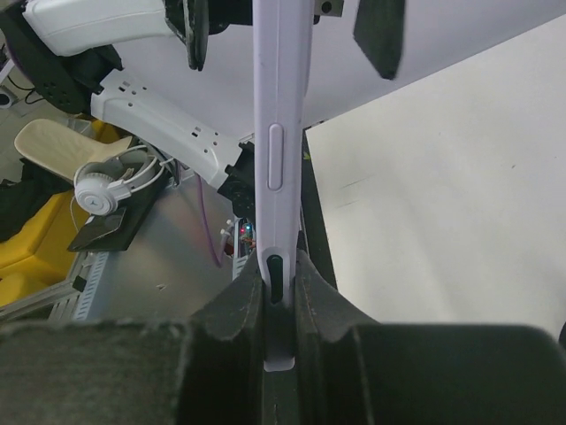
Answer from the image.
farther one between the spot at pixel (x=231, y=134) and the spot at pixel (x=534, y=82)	spot at pixel (x=231, y=134)
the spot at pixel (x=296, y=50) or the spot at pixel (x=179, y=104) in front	spot at pixel (x=296, y=50)
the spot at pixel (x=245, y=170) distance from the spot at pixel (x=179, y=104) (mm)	386
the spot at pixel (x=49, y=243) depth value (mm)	2201
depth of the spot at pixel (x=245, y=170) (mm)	475
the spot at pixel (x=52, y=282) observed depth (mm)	2262
